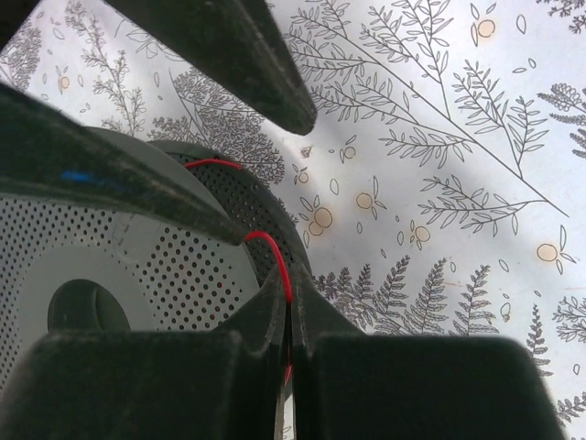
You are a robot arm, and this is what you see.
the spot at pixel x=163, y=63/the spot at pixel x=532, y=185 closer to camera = spot at pixel x=532, y=185
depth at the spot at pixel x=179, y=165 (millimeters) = 151
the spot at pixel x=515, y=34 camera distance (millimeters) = 161
